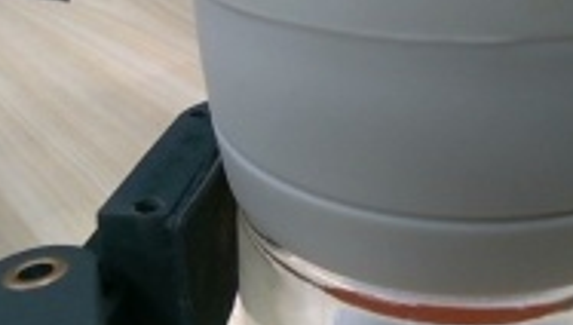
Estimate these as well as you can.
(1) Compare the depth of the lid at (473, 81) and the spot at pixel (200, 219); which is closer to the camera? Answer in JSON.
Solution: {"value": "lid at (473, 81)"}
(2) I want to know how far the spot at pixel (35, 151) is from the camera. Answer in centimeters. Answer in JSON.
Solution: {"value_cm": 29}
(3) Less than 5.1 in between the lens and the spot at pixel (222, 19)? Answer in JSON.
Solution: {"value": true}
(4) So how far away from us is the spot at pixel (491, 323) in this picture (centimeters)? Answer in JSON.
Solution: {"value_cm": 7}
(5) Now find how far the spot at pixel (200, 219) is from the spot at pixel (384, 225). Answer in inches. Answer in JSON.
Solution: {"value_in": 1}
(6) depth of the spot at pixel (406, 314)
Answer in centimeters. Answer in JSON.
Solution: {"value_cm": 7}
